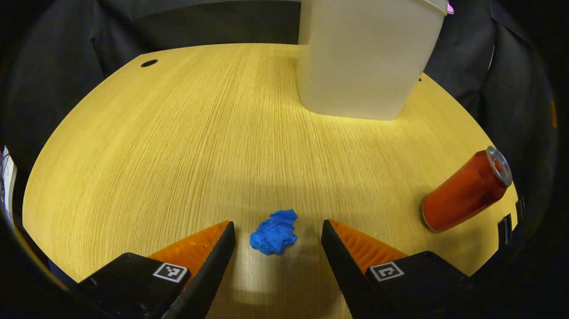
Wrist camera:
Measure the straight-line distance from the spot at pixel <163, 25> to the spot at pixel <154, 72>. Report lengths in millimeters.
Around 291 mm, point to point.
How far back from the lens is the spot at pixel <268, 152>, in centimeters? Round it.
20 cm from the camera.
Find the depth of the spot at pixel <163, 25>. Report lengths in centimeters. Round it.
Around 38 cm.
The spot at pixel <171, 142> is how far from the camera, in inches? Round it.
The depth is 8 in.
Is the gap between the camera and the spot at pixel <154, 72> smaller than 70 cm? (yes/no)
yes
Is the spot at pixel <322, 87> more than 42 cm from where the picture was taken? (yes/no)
no
